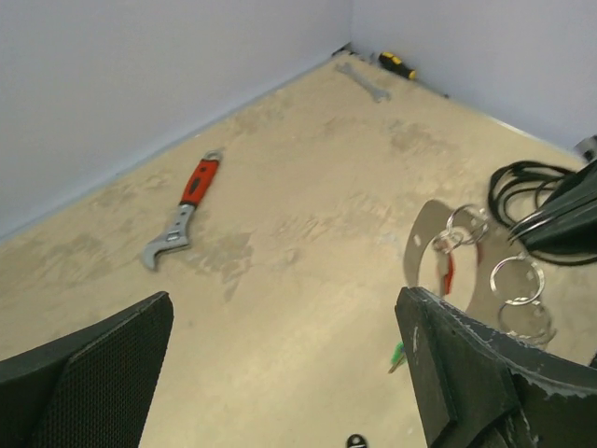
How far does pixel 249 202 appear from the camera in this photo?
651 millimetres

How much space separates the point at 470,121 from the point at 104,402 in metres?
0.77

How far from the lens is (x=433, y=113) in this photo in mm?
757

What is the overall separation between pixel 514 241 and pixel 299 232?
0.42 metres

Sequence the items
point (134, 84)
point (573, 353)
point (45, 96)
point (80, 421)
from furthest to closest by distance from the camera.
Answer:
1. point (134, 84)
2. point (45, 96)
3. point (573, 353)
4. point (80, 421)

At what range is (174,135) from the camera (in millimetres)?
775

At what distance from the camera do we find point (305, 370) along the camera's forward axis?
46.9 centimetres

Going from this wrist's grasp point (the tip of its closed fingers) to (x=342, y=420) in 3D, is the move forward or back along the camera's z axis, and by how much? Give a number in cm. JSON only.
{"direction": "forward", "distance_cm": 28.1}

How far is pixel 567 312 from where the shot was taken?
1.585 ft

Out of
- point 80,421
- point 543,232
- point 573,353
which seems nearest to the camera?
point 80,421

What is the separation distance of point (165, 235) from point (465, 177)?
48.0 cm

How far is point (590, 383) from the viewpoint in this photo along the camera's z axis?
6.3 cm

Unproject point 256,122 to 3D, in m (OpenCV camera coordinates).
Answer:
(-0.080, -0.197, 0.787)

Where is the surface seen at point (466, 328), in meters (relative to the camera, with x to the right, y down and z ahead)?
(0.044, 0.027, 0.102)

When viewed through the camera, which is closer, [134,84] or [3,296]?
[3,296]

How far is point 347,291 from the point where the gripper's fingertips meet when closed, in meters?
0.39

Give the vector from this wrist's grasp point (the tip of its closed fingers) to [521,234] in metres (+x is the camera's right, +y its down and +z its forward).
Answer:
(0.110, -0.020, 0.040)

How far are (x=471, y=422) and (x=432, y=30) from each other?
0.85 metres

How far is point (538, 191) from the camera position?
1.954 ft

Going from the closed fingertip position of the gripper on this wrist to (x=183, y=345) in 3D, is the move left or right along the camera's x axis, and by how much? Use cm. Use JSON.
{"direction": "left", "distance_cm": 14.1}

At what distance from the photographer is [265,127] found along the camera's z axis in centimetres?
77.2

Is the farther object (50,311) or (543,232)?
(50,311)

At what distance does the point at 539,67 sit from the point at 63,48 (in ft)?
2.47

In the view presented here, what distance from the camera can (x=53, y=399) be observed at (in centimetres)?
7.4

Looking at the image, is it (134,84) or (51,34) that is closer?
(51,34)

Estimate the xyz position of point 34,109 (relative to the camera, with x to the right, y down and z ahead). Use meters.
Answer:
(-0.390, -0.169, 0.602)

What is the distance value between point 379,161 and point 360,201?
98 millimetres
